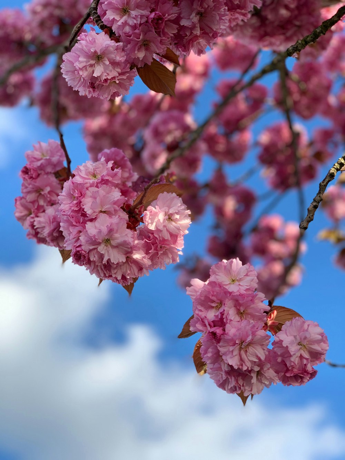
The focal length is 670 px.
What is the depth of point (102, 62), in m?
0.64
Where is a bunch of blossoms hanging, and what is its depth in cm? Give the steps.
Pixel: (100, 215)
Edges: (20, 175), (180, 249)
Size in the image = sqrt((180 - 20)^2 + (249 - 175)^2) = 176 px
Real size: about 16.6 cm
Depth = focal length * real size / size in the image = 670 * 16.6 / 176 = 63.2 cm
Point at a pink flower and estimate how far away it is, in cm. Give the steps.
Pixel: (98, 66)
Edges: (72, 49), (128, 88)
Size in the image = sqrt((128 - 72)^2 + (88 - 49)^2) = 68 px
Real size: about 6.5 cm
Depth = focal length * real size / size in the image = 670 * 6.5 / 68 = 64.0 cm
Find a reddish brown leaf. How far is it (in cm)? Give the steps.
Pixel: (155, 193)
Edges: (133, 203), (176, 186)
Size in the image = sqrt((176 - 133)^2 + (203 - 186)^2) = 46 px
Real size: about 4.5 cm
Depth = focal length * real size / size in the image = 670 * 4.5 / 46 = 65.5 cm
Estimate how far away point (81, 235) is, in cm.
61.2
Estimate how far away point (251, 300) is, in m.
0.60
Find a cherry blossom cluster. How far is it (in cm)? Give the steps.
Pixel: (249, 334)
Edges: (192, 280), (305, 382)
Size in the image = sqrt((305 - 192)^2 + (382 - 280)^2) = 152 px
Real size: about 13.5 cm
Depth = focal length * real size / size in the image = 670 * 13.5 / 152 = 59.5 cm
